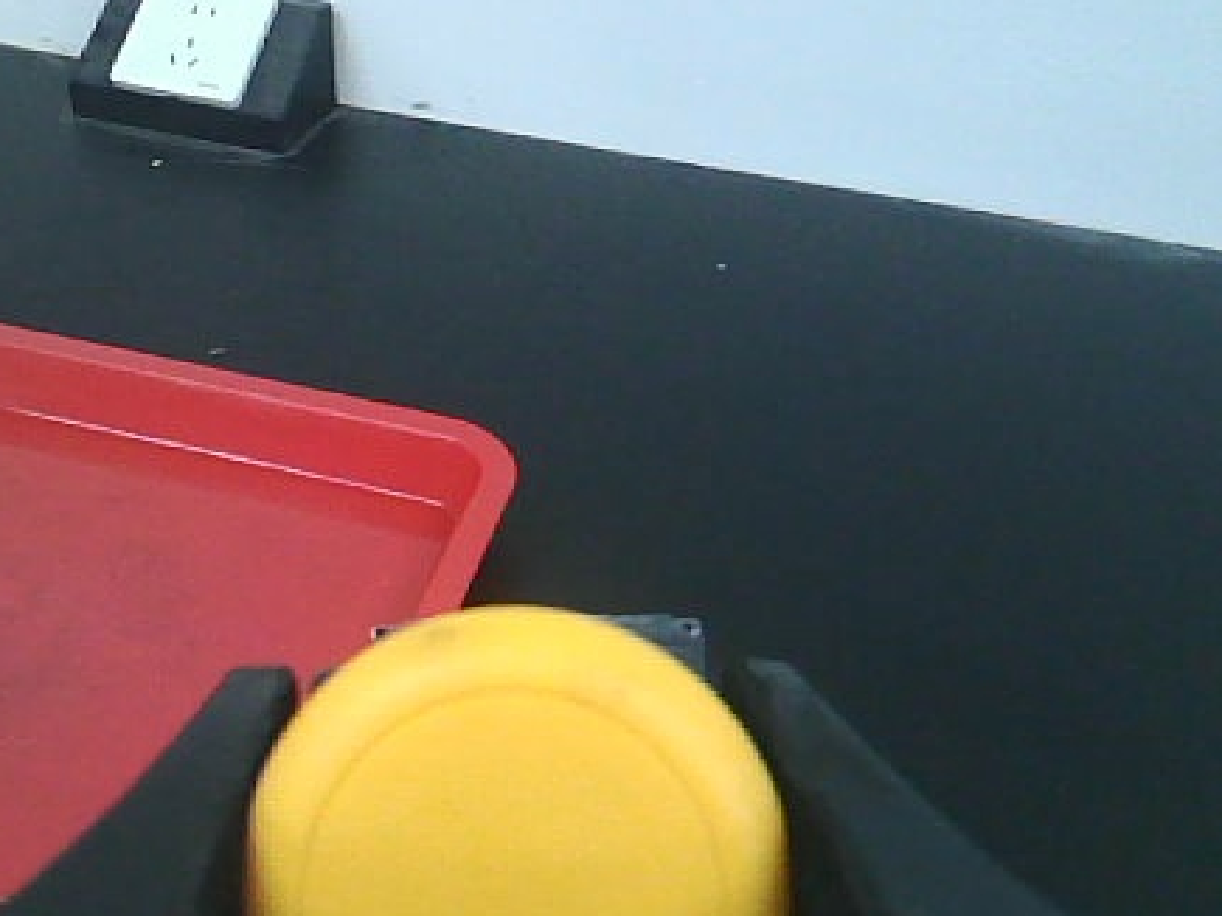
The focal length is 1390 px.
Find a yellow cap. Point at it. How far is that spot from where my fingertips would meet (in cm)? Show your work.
Where the fingertips would meet: pixel (507, 769), depth ≈ 12.0 cm
Yellow cap: pixel (518, 894), depth ≈ 8.6 cm
Forward = object depth - fingertip depth = 8.6 - 12.0 = -3.4 cm
Right of the fingertips ≈ 0.1 cm
Down from the fingertips ≈ -0.1 cm
Straight-line distance = √(forward² + right² + down²) = √((-3.4)² + 0.1² + (-0.1)²) = 3.4 cm
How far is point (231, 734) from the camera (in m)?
0.098
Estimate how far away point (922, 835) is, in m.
0.087
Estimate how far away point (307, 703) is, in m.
0.101
